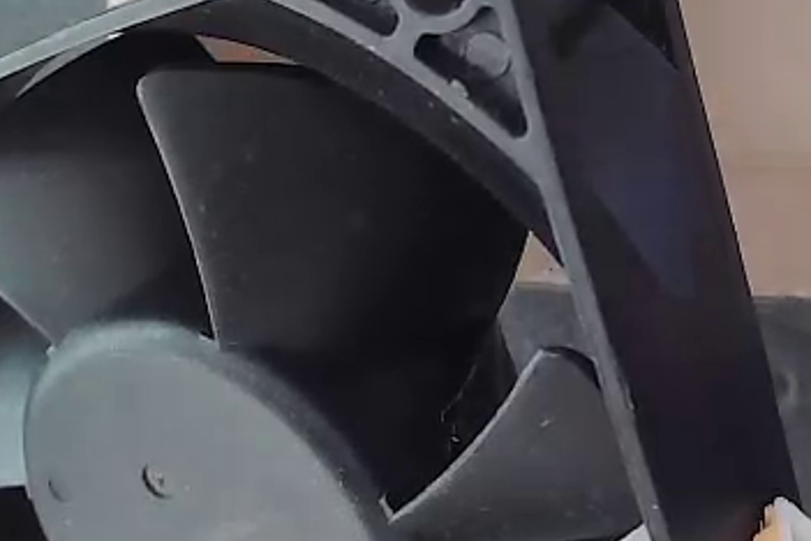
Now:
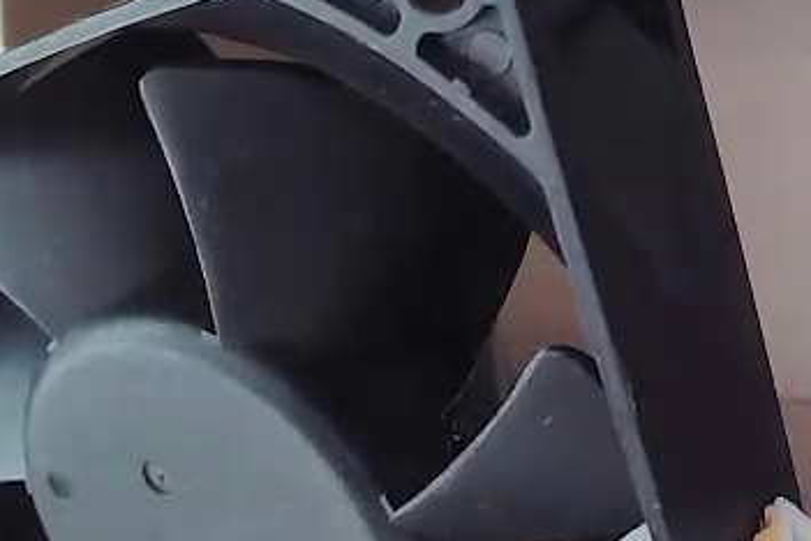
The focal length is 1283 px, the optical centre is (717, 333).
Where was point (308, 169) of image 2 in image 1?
moved
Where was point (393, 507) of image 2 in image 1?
moved
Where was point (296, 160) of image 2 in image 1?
moved
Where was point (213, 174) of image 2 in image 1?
moved
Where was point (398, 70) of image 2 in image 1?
on the gripper
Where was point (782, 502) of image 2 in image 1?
on the gripper
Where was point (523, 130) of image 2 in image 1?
on the gripper
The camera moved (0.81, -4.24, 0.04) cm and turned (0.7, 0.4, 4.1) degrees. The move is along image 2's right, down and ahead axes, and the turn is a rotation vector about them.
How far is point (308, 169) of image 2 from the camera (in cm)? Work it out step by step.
In image 1: it moved, so can't triangulate
Depth ≈ 12.0 cm
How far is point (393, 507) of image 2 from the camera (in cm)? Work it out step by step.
In image 1: it moved, so can't triangulate
Depth ≈ 13.0 cm
